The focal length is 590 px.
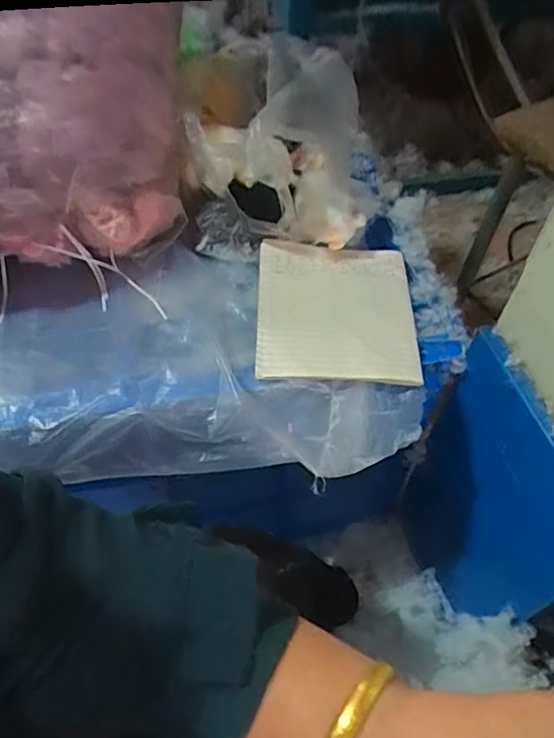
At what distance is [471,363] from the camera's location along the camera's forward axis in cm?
64.4

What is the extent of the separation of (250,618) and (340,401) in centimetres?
36.4

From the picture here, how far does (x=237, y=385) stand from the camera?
606mm

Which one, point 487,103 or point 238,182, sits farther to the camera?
point 487,103

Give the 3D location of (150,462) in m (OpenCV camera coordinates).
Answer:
(-0.130, 0.096, 0.606)

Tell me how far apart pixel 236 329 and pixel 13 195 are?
256 mm

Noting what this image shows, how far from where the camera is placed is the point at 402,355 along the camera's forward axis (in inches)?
24.03

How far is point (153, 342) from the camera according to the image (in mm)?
635

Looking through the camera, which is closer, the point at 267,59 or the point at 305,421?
the point at 305,421

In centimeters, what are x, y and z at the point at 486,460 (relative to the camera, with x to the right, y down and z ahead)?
(23.6, 10.4, 66.8)

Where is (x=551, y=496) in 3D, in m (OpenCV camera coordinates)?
(0.259, 0.120, 0.558)

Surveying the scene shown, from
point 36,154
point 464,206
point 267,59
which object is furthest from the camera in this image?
point 464,206

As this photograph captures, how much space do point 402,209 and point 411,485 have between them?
1.372ft

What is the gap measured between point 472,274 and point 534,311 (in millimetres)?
721

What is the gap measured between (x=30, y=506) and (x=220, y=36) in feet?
7.49

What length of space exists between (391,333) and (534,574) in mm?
290

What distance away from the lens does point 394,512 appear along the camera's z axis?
933 millimetres

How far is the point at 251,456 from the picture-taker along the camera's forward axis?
0.62 m

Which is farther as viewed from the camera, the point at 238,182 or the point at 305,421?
the point at 238,182

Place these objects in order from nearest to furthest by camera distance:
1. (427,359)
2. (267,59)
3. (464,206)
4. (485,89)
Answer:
1. (427,359)
2. (267,59)
3. (464,206)
4. (485,89)

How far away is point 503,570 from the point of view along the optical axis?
0.66 metres

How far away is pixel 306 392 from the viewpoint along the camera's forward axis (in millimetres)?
612

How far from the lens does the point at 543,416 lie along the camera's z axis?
537 mm
